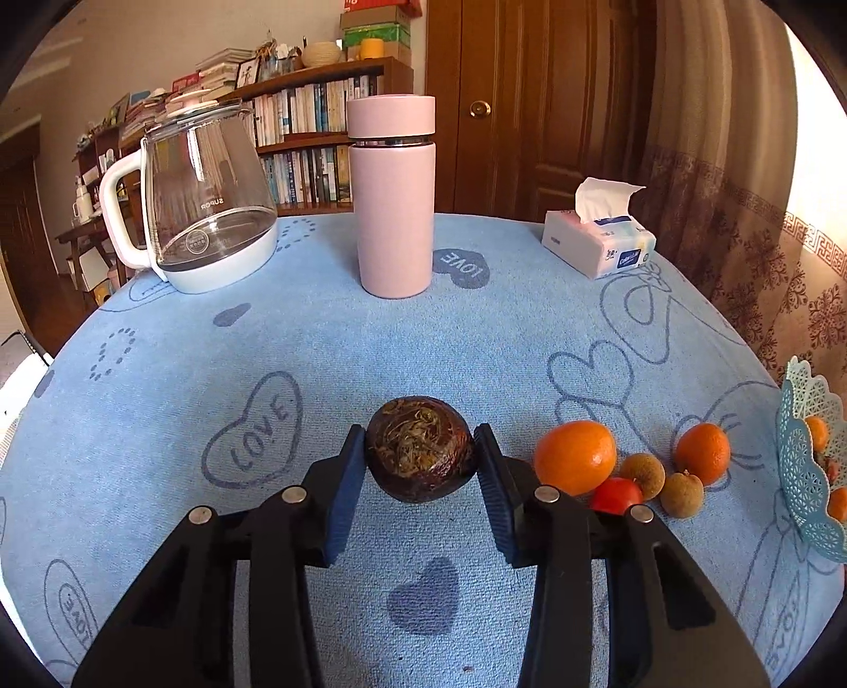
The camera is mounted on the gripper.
Viewed upside down, would the pink flask near 394,196 look lower in the photo than the red tomato near 616,495?
1. no 2. yes
-> 2
Sorting detections by x ascending, would the tissue box near 598,241 come before or after an object sitting exactly at the image centre?
1. after 2. before
-> 1
Considering only the red tomato near 616,495 and the pink flask near 394,196, is the pink flask near 394,196 in the background or the foreground?
1. the background 2. the foreground
-> 1
To have a horizontal scan of the image reach the red tomato near 616,495 before the pink flask near 394,196, should it begin at the right or left edge?
1. left 2. right
-> 2
Looking at this photo directly, which side of the picture is the red tomato near 616,495 on, right or left?
1. left 2. right
-> 2
If a hand at the photo's centre reaches for the tissue box near 598,241, does it go right or left?
1. left 2. right
-> 2
